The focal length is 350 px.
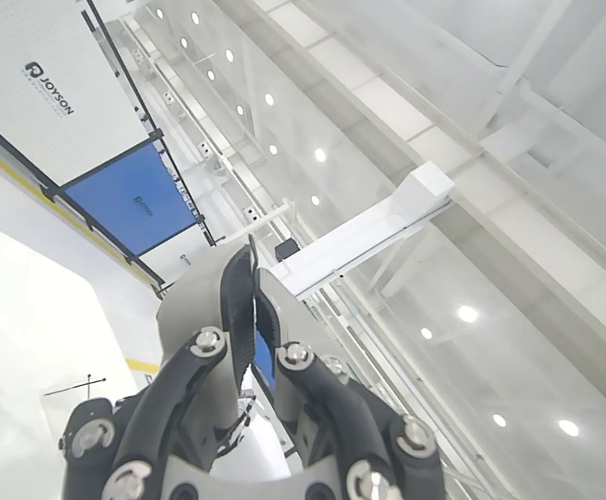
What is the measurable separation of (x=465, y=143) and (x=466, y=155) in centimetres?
11.7

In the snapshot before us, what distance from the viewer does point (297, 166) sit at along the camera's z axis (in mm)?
5748

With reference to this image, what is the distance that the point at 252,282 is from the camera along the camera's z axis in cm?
11.6

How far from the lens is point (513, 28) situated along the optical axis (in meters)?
2.81

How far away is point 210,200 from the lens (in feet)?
18.09

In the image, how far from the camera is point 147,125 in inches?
91.99

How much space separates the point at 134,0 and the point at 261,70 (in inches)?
99.04

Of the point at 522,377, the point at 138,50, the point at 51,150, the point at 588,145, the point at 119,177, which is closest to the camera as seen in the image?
the point at 51,150

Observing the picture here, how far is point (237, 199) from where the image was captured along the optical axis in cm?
586.9

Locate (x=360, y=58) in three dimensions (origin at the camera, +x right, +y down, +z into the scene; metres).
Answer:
(0.613, -2.135, 3.916)

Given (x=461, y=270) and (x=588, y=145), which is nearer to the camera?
(x=588, y=145)

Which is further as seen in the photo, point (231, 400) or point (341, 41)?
point (341, 41)

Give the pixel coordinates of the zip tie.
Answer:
[251, 242]

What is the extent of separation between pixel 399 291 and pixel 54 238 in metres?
4.58

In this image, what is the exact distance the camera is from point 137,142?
2373 mm

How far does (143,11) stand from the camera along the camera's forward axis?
5.98m

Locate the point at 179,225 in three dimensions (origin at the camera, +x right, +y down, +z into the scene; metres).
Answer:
(-1.328, -0.259, 3.357)

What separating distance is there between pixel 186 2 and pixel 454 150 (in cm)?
516.9
